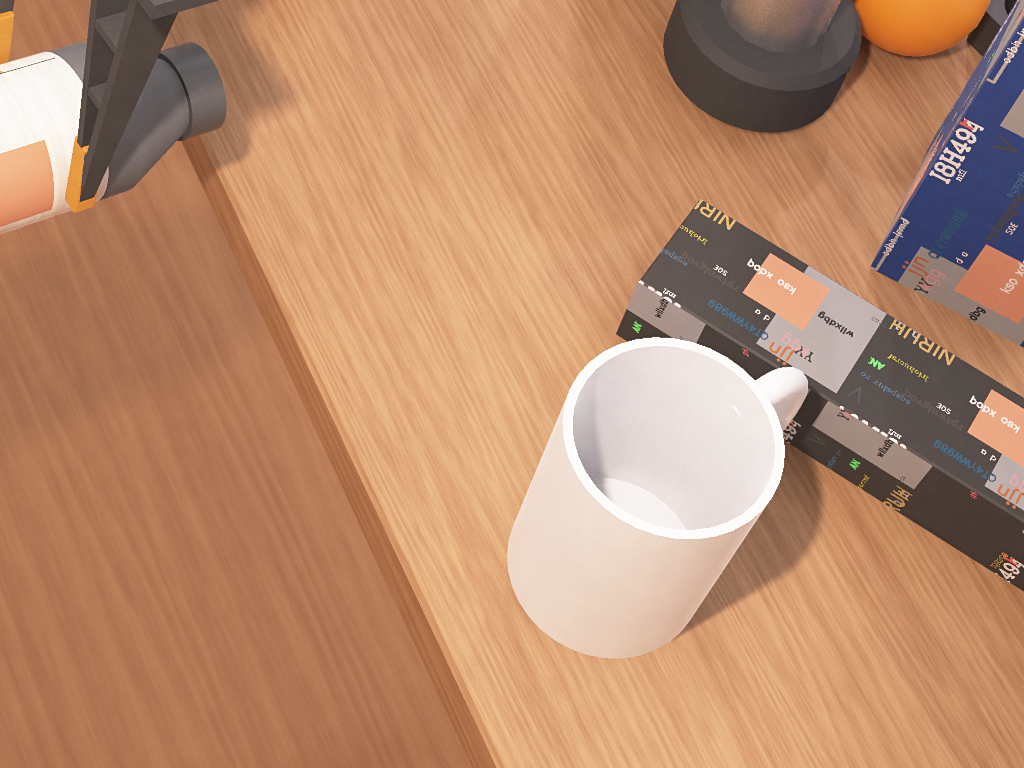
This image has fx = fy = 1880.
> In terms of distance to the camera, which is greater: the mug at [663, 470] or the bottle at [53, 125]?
the mug
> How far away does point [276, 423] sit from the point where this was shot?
149.6 centimeters
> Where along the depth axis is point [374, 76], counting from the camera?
74.8 centimeters
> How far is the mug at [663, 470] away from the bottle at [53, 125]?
23.6 centimeters
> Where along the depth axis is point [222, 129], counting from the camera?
72.2 centimeters
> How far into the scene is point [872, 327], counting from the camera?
68.3 centimeters
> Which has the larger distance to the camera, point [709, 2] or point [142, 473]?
point [142, 473]
